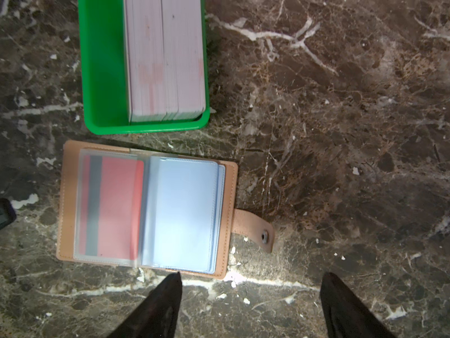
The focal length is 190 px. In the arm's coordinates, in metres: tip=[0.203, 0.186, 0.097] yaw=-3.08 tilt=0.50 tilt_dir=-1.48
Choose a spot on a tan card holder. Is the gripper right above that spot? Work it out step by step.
Tan card holder: pixel (239, 222)
Spot straight below the gripper: (251, 235)
Gap right in the picture ≈ -0.012 m
Gap up in the picture ≈ 0.011 m
Picture right, in the arm's axes = (cos(yaw), sin(yaw)) = (cos(-3.08), sin(-3.08)) = (-0.998, -0.062)
Picture up, in the arm's axes = (-sin(yaw), cos(yaw)) = (0.062, -0.998)
Move = gap right · picture right + gap up · picture up = -0.012 · (-0.998, -0.062) + 0.011 · (0.062, -0.998) = (0.013, -0.010) m
Target = tip + move = (0.203, 0.186) + (0.013, -0.010) = (0.216, 0.176) m
Distance to move = √(0.013² + (-0.010)²) = 0.016 m
Lined up (within 0.02 m)? 0.016 < 0.02, so yes
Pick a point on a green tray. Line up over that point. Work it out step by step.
Green tray: pixel (101, 13)
Spot straight below the gripper: (251, 235)
Gap right in the picture ≈ -0.122 m
Gap up in the picture ≈ 0.172 m
Picture right, in the arm's axes = (cos(yaw), sin(yaw)) = (cos(-3.08), sin(-3.08)) = (-0.998, -0.062)
Picture up, in the arm's axes = (-sin(yaw), cos(yaw)) = (0.062, -0.998)
Move = gap right · picture right + gap up · picture up = -0.122 · (-0.998, -0.062) + 0.172 · (0.062, -0.998) = (0.132, -0.164) m
Target = tip + move = (0.203, 0.186) + (0.132, -0.164) = (0.335, 0.022) m
Distance to move = √(0.132² + (-0.164)²) = 0.211 m
Lined up before moving (within 0.02 m)? 0.211 ≥ 0.02, so no
